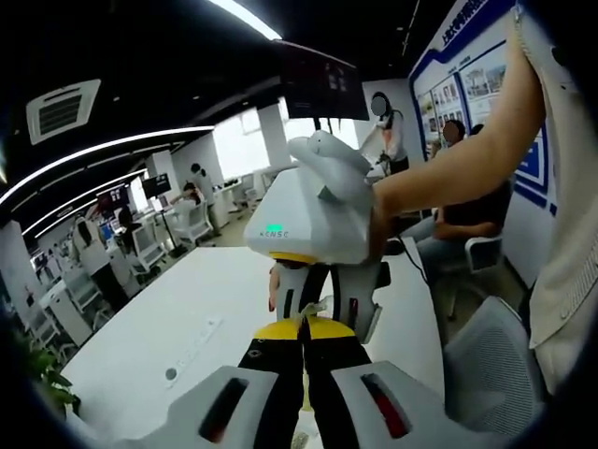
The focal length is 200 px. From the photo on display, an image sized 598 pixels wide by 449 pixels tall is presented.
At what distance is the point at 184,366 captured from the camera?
1.126 feet

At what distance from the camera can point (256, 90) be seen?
3.644 metres

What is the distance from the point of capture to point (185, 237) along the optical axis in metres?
2.675

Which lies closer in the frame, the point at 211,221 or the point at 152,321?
the point at 152,321

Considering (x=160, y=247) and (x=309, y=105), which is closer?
(x=309, y=105)

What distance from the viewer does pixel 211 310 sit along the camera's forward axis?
1.833ft

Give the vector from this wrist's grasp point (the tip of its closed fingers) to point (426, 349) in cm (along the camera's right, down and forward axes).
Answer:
(25.4, 20.2, 15.9)

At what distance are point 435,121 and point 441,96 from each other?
613 mm

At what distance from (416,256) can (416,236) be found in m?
0.648

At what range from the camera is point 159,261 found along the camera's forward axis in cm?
219.7

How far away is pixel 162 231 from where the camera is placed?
3.319 m

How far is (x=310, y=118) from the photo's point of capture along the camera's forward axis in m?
0.678

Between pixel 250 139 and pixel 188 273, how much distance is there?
15.787 feet

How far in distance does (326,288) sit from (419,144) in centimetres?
446.0

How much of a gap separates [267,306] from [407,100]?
187.13 inches

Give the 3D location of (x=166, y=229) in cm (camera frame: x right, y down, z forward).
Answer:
(-259.8, 9.4, 314.7)

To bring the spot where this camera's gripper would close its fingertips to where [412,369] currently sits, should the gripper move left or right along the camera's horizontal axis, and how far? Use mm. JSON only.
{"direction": "right", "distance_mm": 210}

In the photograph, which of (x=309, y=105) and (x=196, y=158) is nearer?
(x=309, y=105)

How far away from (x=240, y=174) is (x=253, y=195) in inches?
43.63

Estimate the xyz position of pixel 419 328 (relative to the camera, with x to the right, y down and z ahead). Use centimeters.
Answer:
(25.8, 23.0, 33.9)

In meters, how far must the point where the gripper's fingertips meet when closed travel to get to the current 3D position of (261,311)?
0.462

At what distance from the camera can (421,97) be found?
273.5 cm

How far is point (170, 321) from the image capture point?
1.694 feet

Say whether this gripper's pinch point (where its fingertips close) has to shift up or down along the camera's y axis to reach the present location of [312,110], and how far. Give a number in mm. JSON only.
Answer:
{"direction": "up", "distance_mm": 491}

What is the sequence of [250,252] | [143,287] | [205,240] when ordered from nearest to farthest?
[250,252], [143,287], [205,240]

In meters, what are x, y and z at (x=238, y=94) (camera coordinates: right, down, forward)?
(-1.449, -2.954, 3.611)

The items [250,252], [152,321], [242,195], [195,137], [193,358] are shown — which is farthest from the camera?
[195,137]
